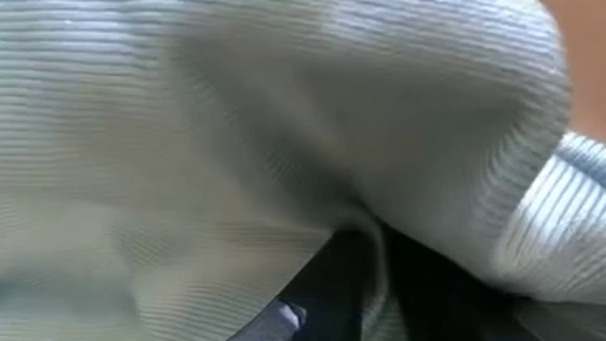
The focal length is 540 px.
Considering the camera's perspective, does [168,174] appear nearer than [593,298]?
No

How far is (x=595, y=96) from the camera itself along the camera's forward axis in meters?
0.086

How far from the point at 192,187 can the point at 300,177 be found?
0.022 m

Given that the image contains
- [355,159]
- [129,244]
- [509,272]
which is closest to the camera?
[509,272]

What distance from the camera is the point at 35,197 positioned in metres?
0.115

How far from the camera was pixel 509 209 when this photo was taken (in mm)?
81

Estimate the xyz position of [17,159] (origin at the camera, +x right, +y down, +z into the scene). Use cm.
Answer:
(-5.4, -0.2, 10.7)

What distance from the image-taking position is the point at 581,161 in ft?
0.289

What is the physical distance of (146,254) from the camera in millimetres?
123

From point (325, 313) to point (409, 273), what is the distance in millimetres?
29

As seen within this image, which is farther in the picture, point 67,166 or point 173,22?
point 67,166

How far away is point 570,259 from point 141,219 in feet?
0.275

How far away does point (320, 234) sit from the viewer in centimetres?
10.7

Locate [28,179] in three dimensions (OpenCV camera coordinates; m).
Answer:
(-0.054, 0.002, 0.111)

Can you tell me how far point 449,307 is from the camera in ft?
0.249

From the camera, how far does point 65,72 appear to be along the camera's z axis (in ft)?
0.307

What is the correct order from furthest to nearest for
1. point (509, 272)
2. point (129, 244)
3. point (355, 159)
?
point (129, 244), point (355, 159), point (509, 272)

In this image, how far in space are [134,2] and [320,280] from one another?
0.169 ft

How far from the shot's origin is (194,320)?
0.409 ft

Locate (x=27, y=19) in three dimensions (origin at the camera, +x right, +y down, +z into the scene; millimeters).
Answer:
(-46, -25, 93)

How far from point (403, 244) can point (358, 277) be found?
0.019 m

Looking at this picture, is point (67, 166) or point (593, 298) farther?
point (67, 166)

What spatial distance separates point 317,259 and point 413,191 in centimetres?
2.0
